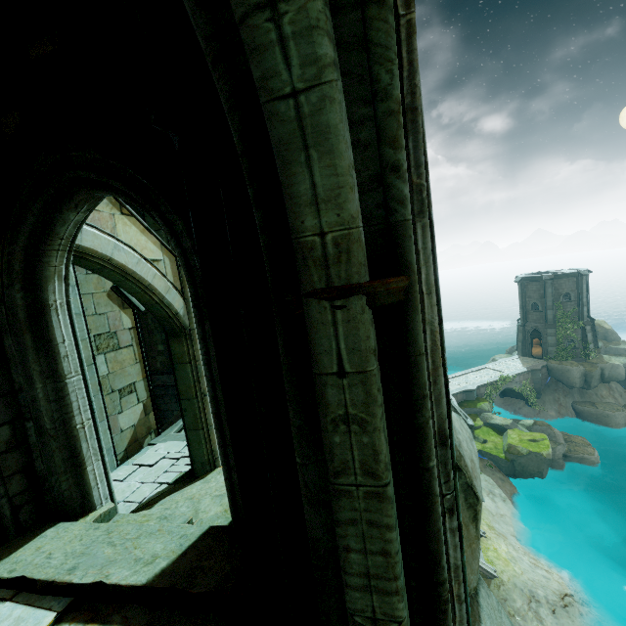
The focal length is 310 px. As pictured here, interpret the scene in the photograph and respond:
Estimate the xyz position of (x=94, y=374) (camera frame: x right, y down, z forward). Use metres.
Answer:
(-6.86, 1.92, 9.82)

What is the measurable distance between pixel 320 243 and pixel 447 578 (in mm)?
1819

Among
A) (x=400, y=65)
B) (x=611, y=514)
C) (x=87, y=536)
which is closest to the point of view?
(x=400, y=65)

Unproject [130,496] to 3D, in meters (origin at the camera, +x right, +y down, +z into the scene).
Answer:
(-4.92, 4.94, 8.44)

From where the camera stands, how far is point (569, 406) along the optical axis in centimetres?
3334

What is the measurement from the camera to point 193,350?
320 inches

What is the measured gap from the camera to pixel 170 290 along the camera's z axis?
7.56 m

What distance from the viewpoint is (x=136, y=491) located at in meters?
8.62

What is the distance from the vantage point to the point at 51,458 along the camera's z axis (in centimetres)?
460

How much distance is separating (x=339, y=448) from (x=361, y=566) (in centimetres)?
62

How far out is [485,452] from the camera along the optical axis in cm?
2586

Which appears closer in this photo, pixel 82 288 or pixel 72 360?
pixel 72 360

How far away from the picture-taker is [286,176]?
1.28 metres

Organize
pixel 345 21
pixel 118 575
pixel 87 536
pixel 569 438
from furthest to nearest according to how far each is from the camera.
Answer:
pixel 569 438 → pixel 87 536 → pixel 118 575 → pixel 345 21

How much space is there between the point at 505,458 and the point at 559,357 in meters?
17.1

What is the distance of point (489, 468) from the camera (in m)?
25.1

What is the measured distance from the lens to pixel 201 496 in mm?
6480

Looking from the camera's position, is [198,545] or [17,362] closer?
[198,545]

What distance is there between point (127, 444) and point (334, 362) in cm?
1217

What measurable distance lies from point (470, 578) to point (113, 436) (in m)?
11.0

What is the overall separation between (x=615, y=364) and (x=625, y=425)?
6.38 metres

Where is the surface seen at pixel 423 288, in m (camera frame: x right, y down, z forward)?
(0.58, -0.13, 1.65)

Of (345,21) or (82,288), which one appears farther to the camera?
(82,288)
